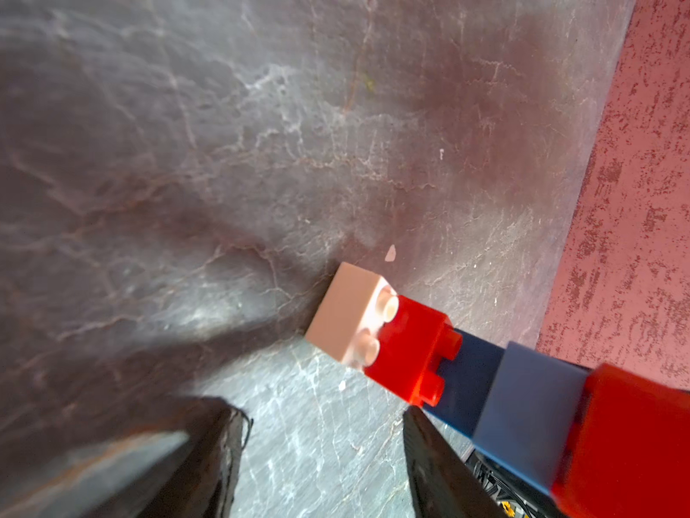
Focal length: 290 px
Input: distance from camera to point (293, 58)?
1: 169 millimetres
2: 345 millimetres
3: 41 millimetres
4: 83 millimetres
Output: 4
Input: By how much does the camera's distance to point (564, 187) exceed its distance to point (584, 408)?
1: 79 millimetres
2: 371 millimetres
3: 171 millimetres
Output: 2
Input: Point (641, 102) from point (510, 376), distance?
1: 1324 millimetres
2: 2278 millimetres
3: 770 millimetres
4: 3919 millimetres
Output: 3
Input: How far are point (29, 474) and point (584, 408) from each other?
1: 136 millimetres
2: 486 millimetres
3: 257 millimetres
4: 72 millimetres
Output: 1
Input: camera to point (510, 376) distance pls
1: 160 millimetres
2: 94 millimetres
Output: 2
